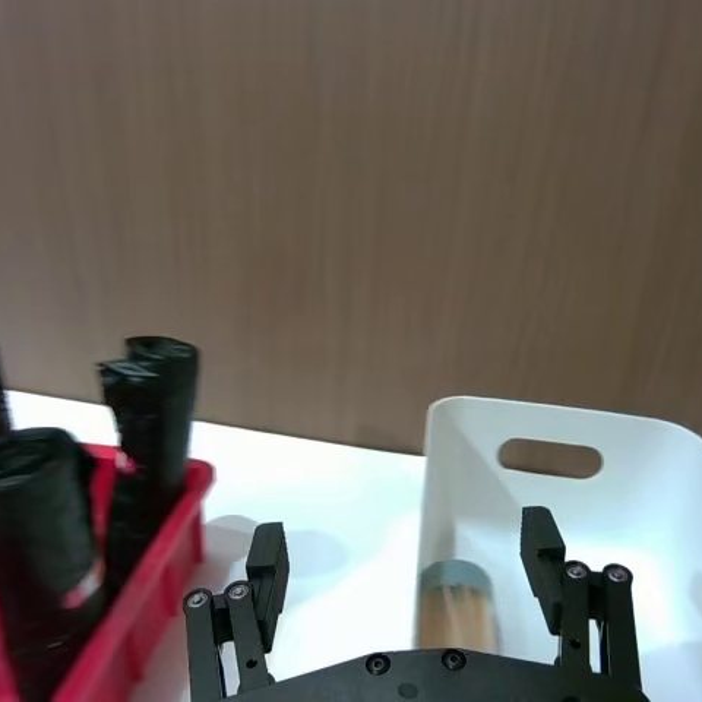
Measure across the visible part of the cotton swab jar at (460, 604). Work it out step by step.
True size ≈ 4.5 cm
Endpoints: (419, 602), (493, 607)
Size in pixels = √((493 - 419)² + (607 - 602)²) = 74 px
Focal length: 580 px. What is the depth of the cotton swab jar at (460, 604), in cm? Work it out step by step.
Depth = focal length × true size / size in pixels = 580 × 4.5 / 74 = 35.3 cm
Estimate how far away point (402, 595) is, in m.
0.394
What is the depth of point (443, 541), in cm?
42.9
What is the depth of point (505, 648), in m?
0.365
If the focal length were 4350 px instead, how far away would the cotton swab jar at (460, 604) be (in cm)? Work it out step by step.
Depth = focal length × true size / size in pixels = 4350 × 4.5 / 74 = 264.5 cm
